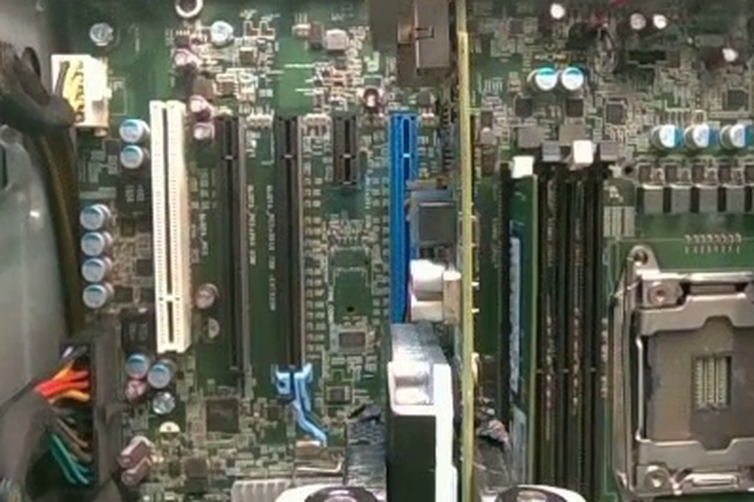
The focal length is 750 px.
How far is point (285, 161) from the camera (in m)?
0.264
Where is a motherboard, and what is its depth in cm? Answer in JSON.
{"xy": [673, 345], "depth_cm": 27.6}
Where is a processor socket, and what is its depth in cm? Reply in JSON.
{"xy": [711, 345], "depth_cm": 27.8}
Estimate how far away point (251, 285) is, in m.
0.269
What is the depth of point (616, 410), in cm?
27.7
